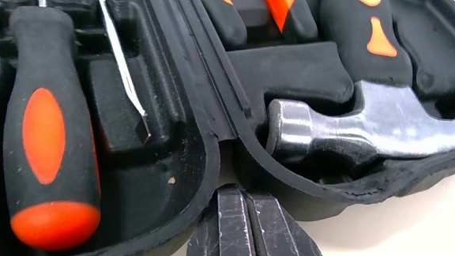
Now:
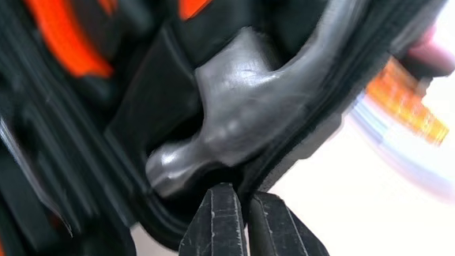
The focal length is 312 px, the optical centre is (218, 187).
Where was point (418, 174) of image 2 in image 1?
out of view
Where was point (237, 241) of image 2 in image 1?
on the gripper
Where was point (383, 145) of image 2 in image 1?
out of view
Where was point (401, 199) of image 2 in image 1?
out of view
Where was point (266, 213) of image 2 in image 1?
on the gripper
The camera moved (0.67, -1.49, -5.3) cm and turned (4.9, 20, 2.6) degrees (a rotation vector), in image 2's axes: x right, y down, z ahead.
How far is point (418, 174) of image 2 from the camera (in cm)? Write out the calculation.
In image 1: out of view, so can't triangulate
Depth by eye ~ 31.9 cm
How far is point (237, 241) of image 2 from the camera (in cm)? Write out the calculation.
In image 1: it moves with the camera, so can't triangulate
Depth by eye ~ 7.0 cm
